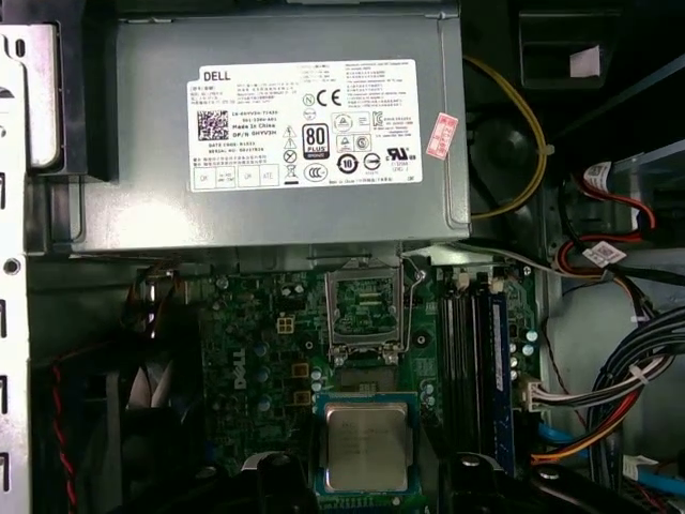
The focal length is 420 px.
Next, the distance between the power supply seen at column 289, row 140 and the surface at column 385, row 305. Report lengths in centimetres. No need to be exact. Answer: My estimate is 16 cm.
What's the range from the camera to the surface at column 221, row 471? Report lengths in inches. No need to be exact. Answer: The depth is 4 in.
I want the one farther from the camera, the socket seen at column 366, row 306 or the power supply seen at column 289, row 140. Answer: Farther: the socket
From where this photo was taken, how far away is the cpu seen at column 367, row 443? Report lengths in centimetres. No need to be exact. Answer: Roughly 15 cm from the viewpoint.
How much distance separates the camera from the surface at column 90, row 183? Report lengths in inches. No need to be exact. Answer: About 5 in.
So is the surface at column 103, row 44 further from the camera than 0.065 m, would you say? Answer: Yes.
